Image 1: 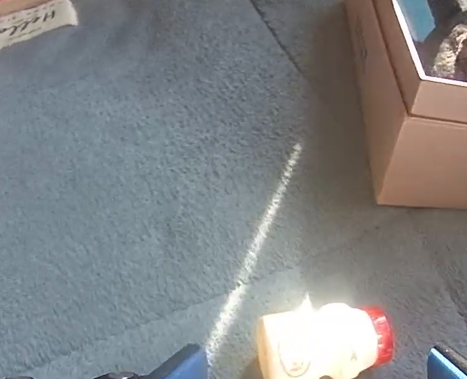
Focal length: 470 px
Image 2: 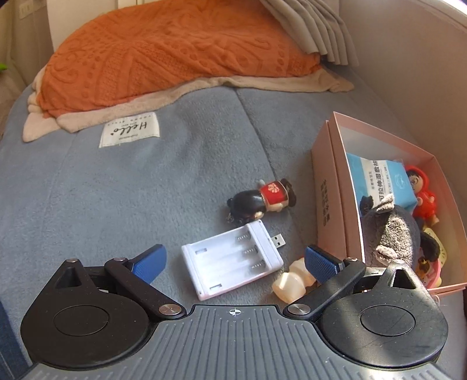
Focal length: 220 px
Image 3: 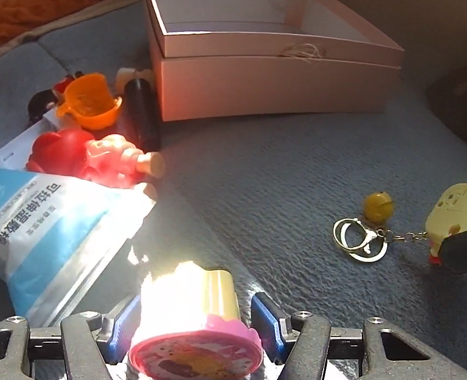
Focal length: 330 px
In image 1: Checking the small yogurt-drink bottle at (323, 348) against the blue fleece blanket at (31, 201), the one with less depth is the small yogurt-drink bottle.
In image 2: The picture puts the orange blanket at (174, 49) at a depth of 30 cm.
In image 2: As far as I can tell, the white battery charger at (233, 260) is 18 cm from the camera.
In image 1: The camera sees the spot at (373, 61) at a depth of 21 cm.
